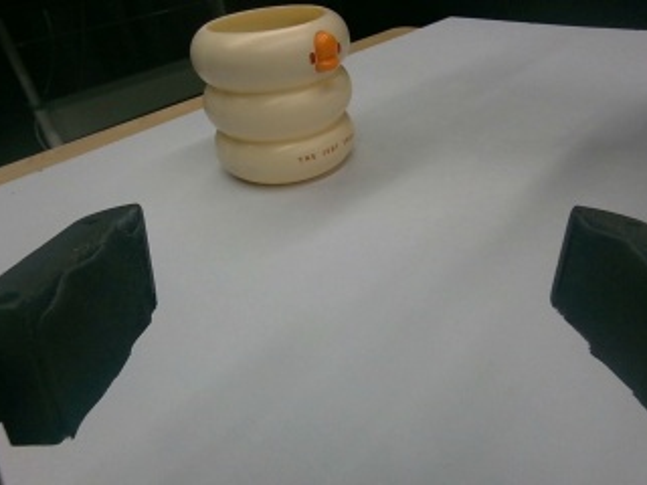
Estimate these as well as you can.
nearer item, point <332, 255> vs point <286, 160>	point <332, 255>
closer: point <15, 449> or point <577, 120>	point <15, 449>
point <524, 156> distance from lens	30.8 cm
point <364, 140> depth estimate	35.2 cm
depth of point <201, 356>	19.1 cm
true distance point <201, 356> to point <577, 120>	33.4 cm
